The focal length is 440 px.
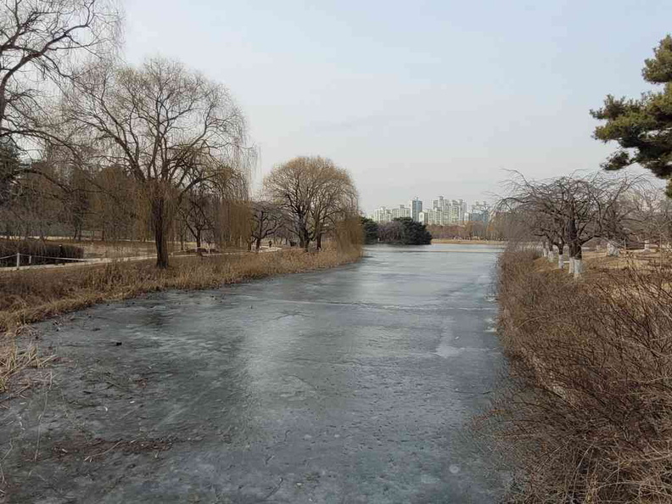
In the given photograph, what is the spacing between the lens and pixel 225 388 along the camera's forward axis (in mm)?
5371

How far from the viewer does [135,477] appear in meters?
3.27

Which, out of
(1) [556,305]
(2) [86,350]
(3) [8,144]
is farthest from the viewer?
(3) [8,144]

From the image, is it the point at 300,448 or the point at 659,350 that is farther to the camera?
the point at 300,448

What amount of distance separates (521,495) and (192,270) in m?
15.3

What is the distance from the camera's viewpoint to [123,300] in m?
12.6

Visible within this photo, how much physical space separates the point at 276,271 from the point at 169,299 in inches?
336

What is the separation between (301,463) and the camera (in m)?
3.51

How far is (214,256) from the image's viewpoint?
18.8 m

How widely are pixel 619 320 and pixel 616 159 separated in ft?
37.8

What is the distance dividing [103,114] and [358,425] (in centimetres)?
1399

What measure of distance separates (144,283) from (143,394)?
399 inches

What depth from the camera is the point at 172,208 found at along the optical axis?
50.6ft

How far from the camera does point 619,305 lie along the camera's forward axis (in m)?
2.70

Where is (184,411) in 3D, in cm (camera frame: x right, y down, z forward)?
(-158, 166, 460)

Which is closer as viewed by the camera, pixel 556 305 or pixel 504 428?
pixel 504 428

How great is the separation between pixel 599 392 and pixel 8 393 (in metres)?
5.93

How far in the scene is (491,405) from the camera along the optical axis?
15.4 feet

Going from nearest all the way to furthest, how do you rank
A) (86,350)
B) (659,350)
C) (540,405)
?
(659,350)
(540,405)
(86,350)

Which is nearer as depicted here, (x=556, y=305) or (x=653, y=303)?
(x=653, y=303)

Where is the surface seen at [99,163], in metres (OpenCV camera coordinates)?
(-6.56, -2.46, 12.27)

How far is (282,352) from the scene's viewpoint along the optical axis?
23.5 feet

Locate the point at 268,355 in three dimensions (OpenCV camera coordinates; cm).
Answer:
(-106, 163, 692)
